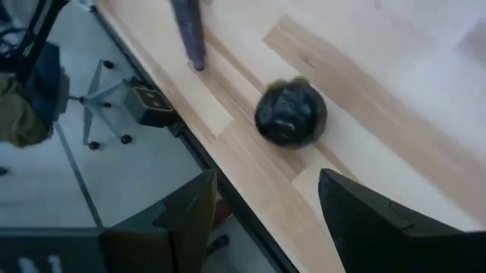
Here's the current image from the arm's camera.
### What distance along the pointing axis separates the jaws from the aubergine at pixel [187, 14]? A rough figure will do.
About 25 centimetres, forward only.

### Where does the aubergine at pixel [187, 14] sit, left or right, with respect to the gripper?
Left, that's it.

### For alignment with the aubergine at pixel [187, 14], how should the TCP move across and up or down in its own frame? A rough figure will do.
Go 9 centimetres left and 9 centimetres up.

